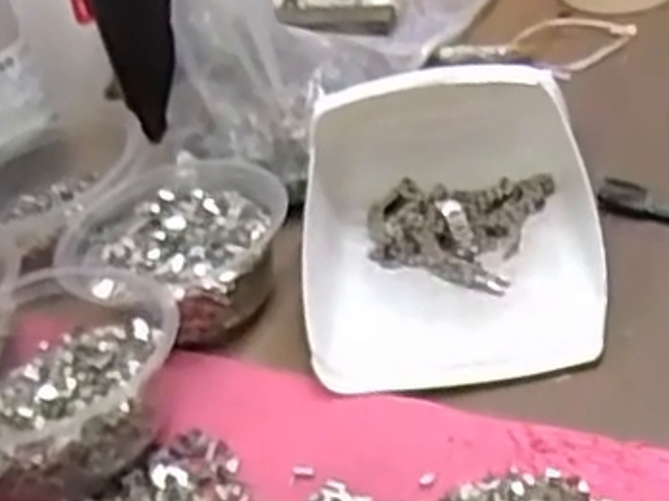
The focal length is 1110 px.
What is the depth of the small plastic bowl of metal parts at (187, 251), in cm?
61.0
